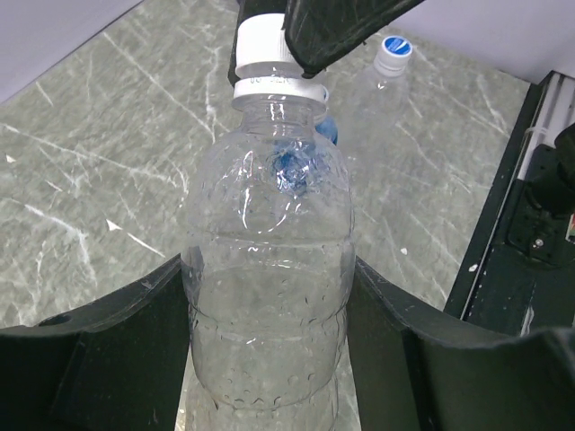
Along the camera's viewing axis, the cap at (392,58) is 324 mm out.
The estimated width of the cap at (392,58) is 29 mm.
